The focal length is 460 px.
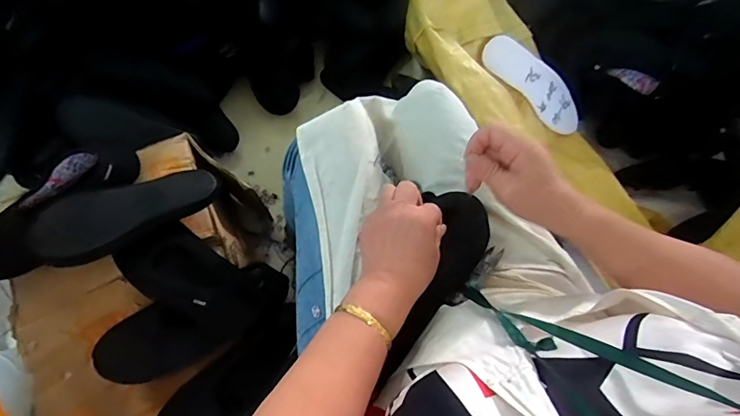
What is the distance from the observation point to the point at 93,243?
0.618 metres

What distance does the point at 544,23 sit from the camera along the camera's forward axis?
1.048 meters

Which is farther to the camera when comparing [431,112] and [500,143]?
[431,112]

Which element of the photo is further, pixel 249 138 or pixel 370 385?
pixel 249 138

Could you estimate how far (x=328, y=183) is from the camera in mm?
575

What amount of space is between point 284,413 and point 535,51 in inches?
38.12

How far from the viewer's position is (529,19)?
1073mm

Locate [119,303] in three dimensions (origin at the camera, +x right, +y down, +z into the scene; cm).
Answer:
(-35.8, 13.6, 65.9)

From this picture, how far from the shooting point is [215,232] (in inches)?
29.00

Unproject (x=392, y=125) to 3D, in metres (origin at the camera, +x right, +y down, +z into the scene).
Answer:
(0.032, -0.116, 0.646)

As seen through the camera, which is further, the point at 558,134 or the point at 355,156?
the point at 558,134

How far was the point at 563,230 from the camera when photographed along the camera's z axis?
442mm

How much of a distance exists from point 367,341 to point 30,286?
56.8 cm

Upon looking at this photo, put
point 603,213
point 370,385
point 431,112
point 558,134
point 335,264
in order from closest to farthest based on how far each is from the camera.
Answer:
point 370,385 → point 603,213 → point 335,264 → point 431,112 → point 558,134

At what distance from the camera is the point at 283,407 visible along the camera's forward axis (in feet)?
1.128

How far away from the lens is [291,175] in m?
0.622

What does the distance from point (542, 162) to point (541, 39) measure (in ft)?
2.525

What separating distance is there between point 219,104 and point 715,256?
92.9 cm

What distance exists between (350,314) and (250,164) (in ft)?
2.411

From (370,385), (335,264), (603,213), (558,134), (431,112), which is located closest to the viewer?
(370,385)

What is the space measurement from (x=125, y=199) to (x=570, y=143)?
879 millimetres

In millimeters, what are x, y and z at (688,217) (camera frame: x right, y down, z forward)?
(727, 22, 1055)

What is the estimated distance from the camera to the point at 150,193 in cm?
64.8
